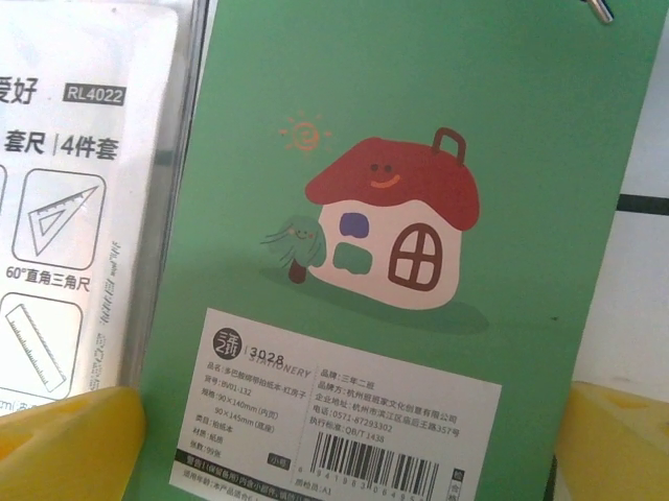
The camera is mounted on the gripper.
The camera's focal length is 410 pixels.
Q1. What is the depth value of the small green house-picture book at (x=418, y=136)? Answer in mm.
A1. That's 89 millimeters.

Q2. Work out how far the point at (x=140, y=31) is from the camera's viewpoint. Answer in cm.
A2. That's 11.2 centimeters.

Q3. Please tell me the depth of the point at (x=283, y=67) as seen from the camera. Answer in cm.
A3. Somewhere near 9.4 centimeters.

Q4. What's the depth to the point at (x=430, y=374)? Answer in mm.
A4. Roughly 87 millimeters.

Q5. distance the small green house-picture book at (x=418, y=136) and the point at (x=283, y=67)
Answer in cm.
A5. Close to 3.5 centimeters.

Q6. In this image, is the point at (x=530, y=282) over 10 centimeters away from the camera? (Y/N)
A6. N

